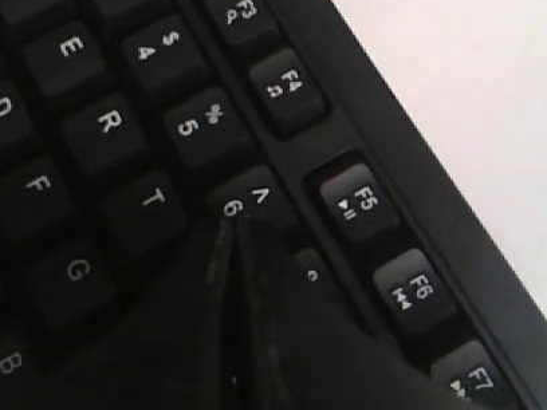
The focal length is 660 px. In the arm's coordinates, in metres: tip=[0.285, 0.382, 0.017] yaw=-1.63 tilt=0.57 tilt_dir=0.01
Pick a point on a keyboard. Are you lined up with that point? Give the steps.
Keyboard: at (74, 51)
Going straight down, the gripper lands at: (233, 298)
Gap right in the image: about -0.036 m
Gap up in the image: about 0.052 m
Image right, in the arm's axes = (cos(yaw), sin(yaw)) = (cos(-1.63), sin(-1.63)) = (-0.059, -0.998)
Image up, in the arm's axes = (-sin(yaw), cos(yaw)) = (0.998, -0.059)
Move = gap right * image right + gap up * image up = -0.036 * (-0.059, -0.998) + 0.052 * (0.998, -0.059) = (0.054, 0.033) m
Goal = tip + move = (0.285, 0.382) + (0.054, 0.033) = (0.339, 0.415) m
Distance to move = sqrt(0.054^2 + 0.033^2) = 0.063 m
Lined up (within 0.02 m)? 0.063 >= 0.02, so no
